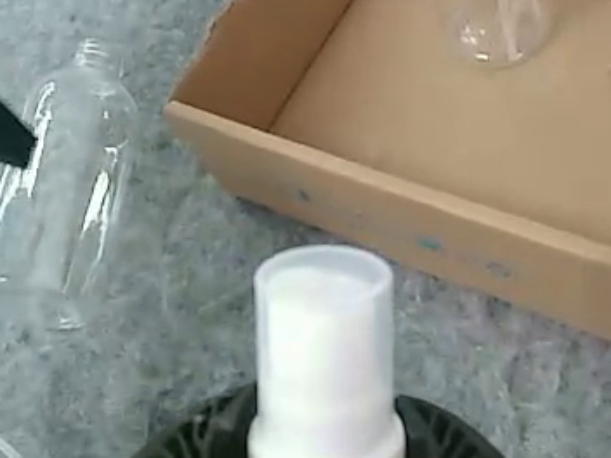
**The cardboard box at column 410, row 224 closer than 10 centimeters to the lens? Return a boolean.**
false

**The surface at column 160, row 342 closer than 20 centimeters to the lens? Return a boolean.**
false

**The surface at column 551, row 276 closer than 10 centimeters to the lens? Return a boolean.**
false

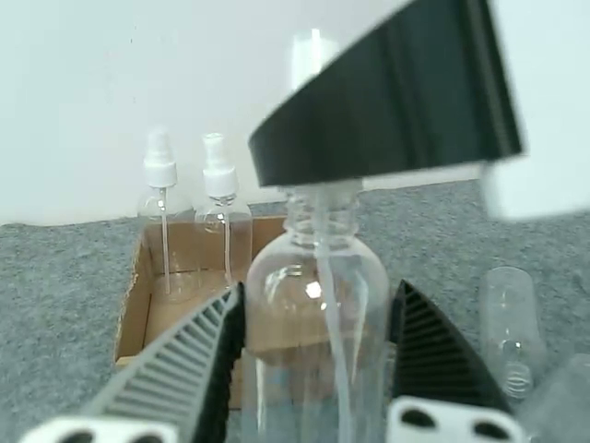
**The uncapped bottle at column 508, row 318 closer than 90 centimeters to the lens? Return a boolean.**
true

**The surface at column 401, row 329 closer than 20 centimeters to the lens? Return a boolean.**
true

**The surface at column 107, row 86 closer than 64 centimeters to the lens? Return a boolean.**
true

